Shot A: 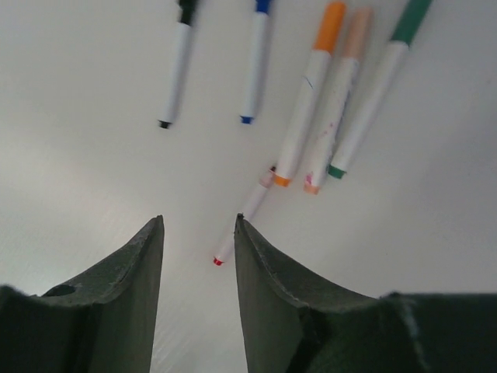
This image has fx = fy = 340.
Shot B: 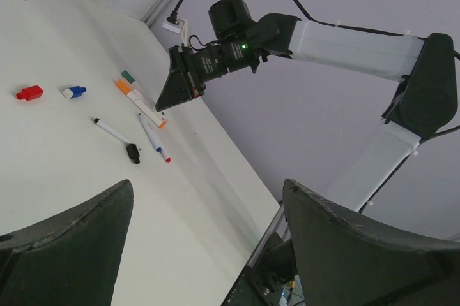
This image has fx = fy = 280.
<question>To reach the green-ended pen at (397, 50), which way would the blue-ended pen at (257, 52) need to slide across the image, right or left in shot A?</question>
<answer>right</answer>
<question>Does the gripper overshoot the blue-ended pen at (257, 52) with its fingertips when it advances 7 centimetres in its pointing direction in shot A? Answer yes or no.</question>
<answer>No</answer>
